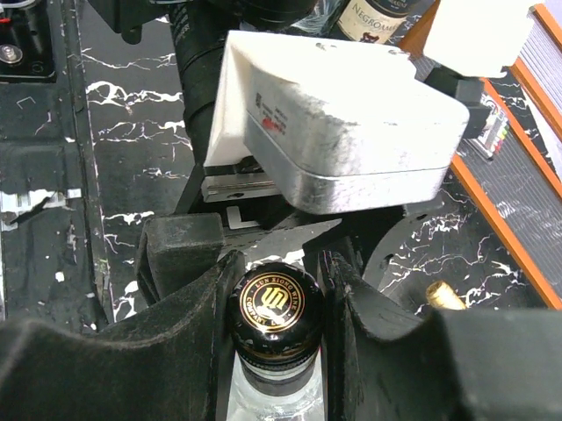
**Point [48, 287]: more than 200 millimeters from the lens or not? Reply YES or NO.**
YES

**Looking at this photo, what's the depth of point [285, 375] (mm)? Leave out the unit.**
113

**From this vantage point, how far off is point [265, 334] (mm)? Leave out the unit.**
103

